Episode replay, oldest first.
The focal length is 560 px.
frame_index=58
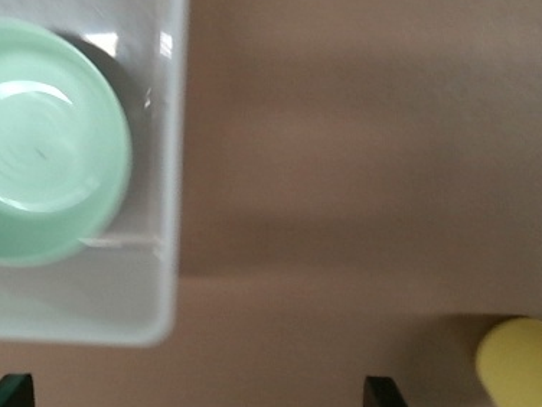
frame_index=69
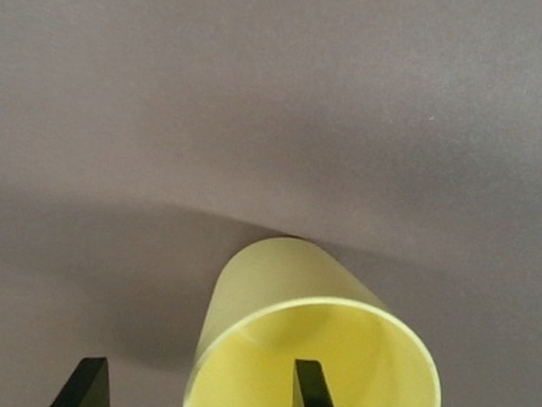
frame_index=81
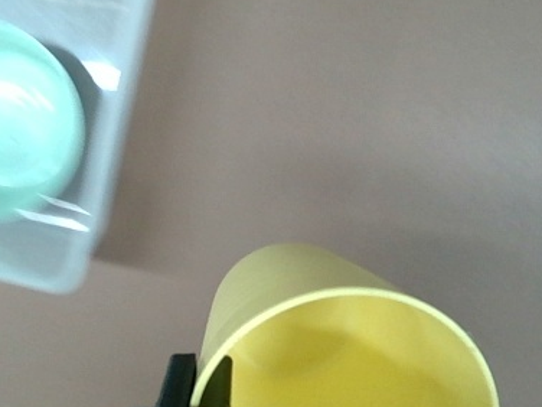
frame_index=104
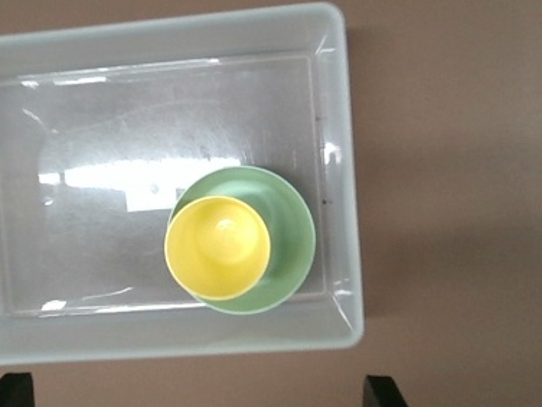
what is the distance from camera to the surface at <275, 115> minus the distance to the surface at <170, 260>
Estimated 0.078 meters.
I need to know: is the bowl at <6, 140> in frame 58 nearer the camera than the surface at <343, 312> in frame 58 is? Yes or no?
yes
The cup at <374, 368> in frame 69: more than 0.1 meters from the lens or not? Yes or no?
yes
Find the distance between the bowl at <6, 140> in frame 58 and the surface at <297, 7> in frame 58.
Around 0.178 meters.
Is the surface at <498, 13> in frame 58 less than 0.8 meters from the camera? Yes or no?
yes
